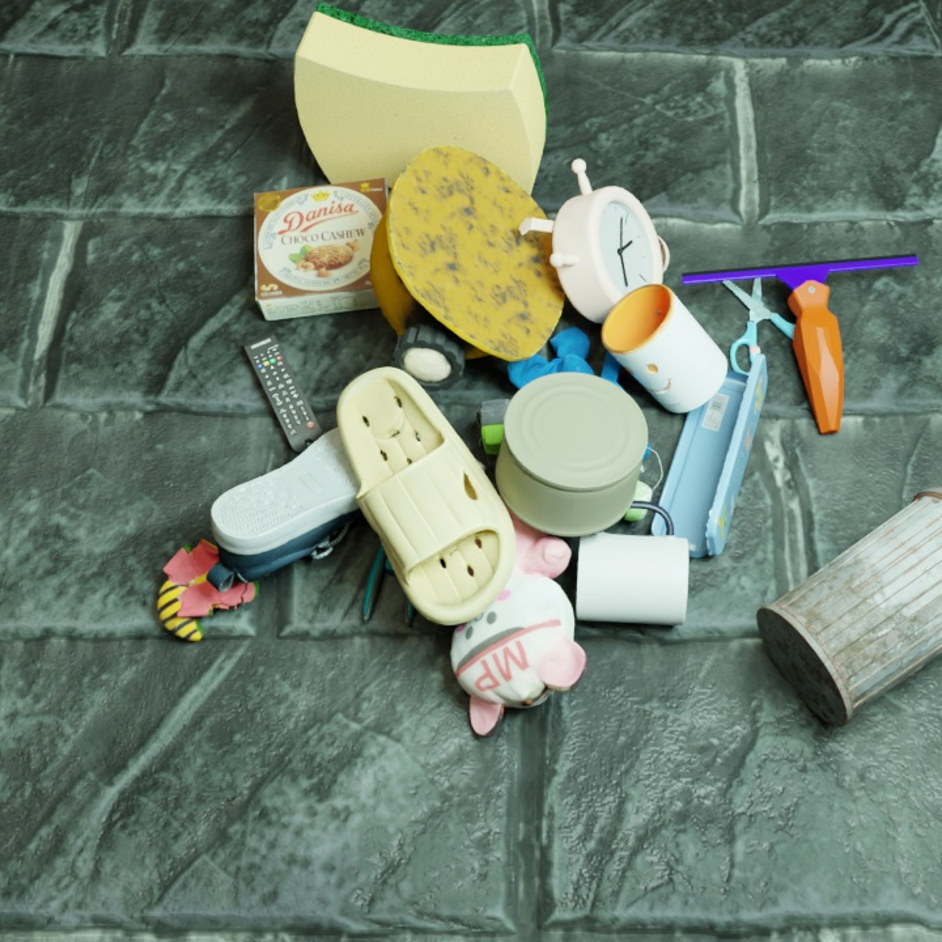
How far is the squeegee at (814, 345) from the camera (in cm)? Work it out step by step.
Edge pixels: (682, 281), (917, 257)
True size across the line of sight ≈ 23.9 cm
Size in the image = √((917 − 682)² + (281 − 257)²) = 236 px
Focal length ≈ 1200 px
Depth = focal length × true size ÷ size in the image = 1200 × 23.9 ÷ 236 = 121.5 cm
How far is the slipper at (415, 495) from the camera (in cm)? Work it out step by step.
Edge pixels: (360, 374), (485, 610)
True size across the line of sight ≈ 23.3 cm
Size in the image = √((485 − 360)² + (610 − 374)²) = 267 px
Depth = focal length × true size ÷ size in the image = 1200 × 23.3 ÷ 267 = 104.7 cm
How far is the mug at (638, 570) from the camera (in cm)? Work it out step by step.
Edge pixels: (634, 501), (634, 623)
True size across the line of sight ≈ 11.1 cm
Size in the image = 623 − 501 = 122 px
Depth = focal length × true size ÷ size in the image = 1200 × 11.1 ÷ 122 = 109.2 cm
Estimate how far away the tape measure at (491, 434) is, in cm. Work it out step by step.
Edge pixels: (499, 398), (490, 462)
True size across the line of sight ≈ 6.2 cm
Size in the image = √((499 − 490)² + (462 − 398)²) = 65 px
Depth = focal length × true size ÷ size in the image = 1200 × 6.2 ÷ 65 = 114.5 cm
